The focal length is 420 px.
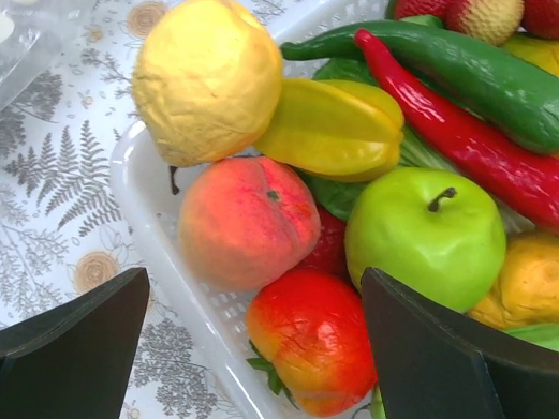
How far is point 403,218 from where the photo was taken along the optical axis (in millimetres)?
201

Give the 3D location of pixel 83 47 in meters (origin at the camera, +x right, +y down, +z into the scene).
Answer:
(-0.185, -0.152, 0.389)

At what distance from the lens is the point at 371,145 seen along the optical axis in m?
0.219

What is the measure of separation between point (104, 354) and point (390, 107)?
0.182 meters

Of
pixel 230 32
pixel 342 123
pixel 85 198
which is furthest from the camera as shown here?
pixel 85 198

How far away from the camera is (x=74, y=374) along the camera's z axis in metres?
0.088

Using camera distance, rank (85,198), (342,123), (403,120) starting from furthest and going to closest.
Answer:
(85,198) > (403,120) > (342,123)

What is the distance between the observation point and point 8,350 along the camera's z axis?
0.236ft

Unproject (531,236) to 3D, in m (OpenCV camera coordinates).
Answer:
(0.132, 0.014, 0.226)

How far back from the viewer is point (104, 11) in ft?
1.295

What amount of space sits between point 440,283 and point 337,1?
0.181m

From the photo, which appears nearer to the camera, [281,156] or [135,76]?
[135,76]

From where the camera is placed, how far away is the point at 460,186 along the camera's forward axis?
212 mm

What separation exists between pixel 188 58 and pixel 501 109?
147mm

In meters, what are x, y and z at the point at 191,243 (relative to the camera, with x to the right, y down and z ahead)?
(-0.046, 0.018, 0.219)

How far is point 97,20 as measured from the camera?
39.3 cm

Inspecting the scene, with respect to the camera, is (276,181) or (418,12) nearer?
(276,181)

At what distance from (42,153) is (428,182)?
1.087 ft

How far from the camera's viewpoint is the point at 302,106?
225mm

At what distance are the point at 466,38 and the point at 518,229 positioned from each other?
0.352 ft

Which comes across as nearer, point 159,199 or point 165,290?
point 165,290

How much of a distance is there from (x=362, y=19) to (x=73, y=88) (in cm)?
26.4

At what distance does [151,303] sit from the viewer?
0.339m
